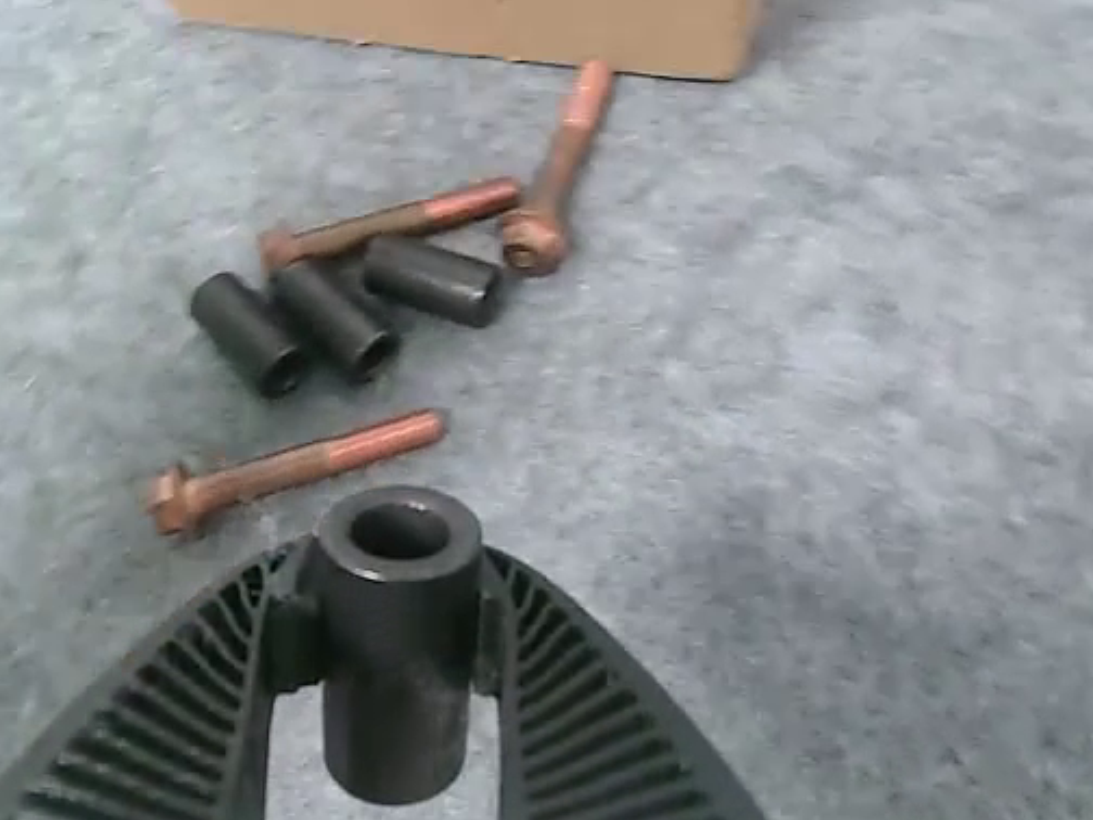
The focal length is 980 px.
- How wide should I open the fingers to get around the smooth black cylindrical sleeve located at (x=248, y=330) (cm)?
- 1.9 cm
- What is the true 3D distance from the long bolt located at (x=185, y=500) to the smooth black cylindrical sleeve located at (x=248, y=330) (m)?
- 0.048 m
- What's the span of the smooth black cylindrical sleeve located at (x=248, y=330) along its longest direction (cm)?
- 3.7 cm
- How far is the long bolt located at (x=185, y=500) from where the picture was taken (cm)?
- 24.1 cm
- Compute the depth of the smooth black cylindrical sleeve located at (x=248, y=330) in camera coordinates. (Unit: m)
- 0.258 m
